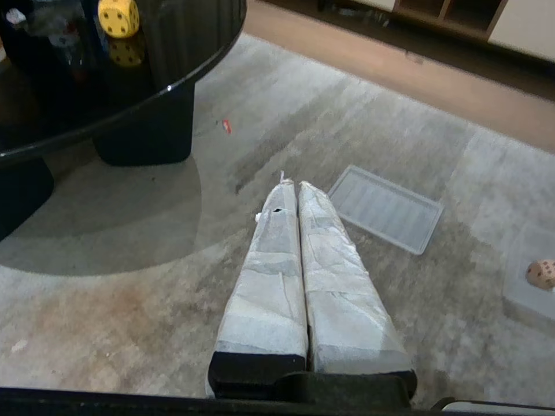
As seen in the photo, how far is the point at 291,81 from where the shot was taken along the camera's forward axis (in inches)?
52.27

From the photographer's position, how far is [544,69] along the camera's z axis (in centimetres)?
146.2

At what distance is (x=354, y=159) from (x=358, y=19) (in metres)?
0.925

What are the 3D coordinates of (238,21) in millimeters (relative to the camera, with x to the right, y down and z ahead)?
(-69, -328, 655)

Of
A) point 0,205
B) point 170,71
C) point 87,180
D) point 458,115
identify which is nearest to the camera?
point 170,71

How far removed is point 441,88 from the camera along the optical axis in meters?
1.364

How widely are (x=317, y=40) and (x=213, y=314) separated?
4.053ft

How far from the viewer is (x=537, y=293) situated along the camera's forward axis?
81.7 centimetres

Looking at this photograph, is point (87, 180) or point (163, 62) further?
point (87, 180)

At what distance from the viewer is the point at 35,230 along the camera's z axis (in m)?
0.850

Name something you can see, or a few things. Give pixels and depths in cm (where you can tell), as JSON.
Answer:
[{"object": "yellow die", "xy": [119, 18], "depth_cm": 56.7}, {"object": "clear box", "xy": [537, 242]}]

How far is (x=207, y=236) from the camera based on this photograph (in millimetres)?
873

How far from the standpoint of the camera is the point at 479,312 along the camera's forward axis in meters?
0.796

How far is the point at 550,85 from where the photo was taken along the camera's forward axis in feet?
4.622

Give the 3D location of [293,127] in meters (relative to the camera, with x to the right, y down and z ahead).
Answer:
(0.047, -0.245, 1.154)

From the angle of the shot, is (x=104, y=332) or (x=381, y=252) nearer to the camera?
(x=104, y=332)

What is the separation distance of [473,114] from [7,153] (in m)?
1.313

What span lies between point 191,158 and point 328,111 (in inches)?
18.66
